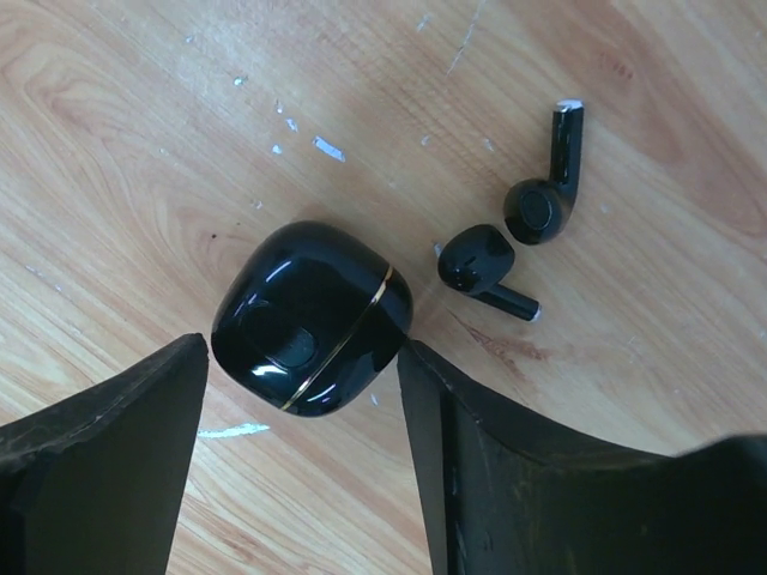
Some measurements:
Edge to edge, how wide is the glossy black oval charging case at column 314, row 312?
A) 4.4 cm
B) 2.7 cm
A)
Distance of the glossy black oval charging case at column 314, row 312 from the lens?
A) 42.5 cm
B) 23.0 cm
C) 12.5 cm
C)
